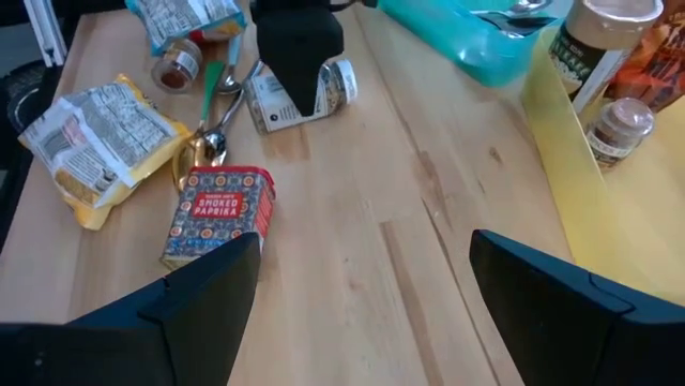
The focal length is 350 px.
Given the red paprika tin near (219, 214) and the surface at (29, 203), the farther one from the lens is the surface at (29, 203).
Checking the surface at (125, 99) against the surface at (335, 235), the one with less depth is the surface at (335, 235).
When the surface at (444, 280) and the surface at (474, 73) are compared by camera distance, the farther is the surface at (474, 73).
The z-distance from the camera to the surface at (638, 112) is 275 millimetres.
